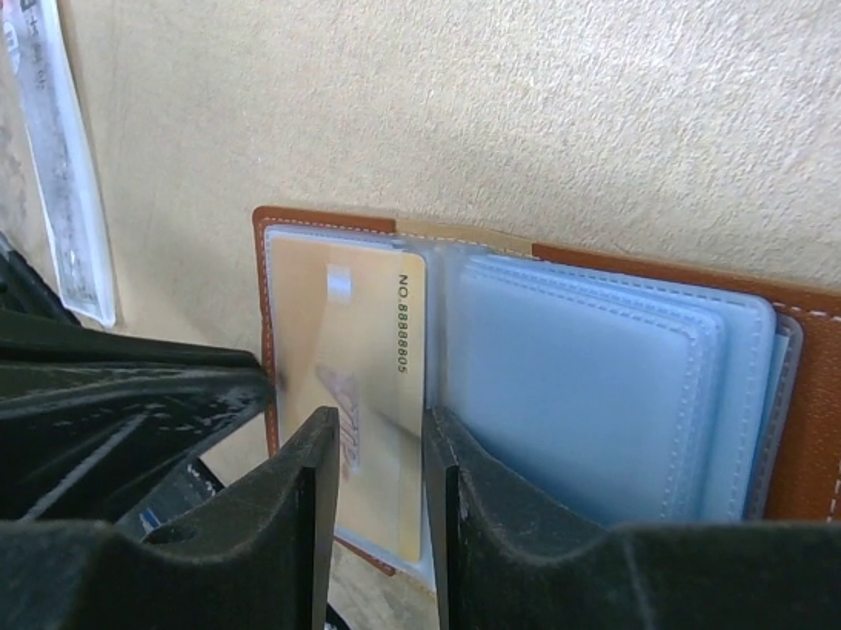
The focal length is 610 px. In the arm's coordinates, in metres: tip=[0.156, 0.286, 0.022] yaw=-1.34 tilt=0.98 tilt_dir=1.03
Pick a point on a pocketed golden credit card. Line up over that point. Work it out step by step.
Pocketed golden credit card: pixel (348, 301)
Spot straight below the gripper: (399, 413)
Gap right in the image ≈ -0.016 m
Gap up in the image ≈ 0.026 m
Image right, in the arm's axes = (cos(yaw), sin(yaw)) = (cos(-1.34), sin(-1.34)) = (0.229, -0.973)
Image up, in the arm's axes = (-sin(yaw), cos(yaw)) = (0.973, 0.229)
Move = gap right × image right + gap up × image up = -0.016 × (0.229, -0.973) + 0.026 × (0.973, 0.229) = (0.022, 0.022) m
Goal = tip + move = (0.156, 0.286) + (0.022, 0.022) = (0.178, 0.308) m
Distance to move = √(0.022² + 0.022²) = 0.031 m
Lined up before the move (within 0.02 m)? 0.031 ≥ 0.02, so no
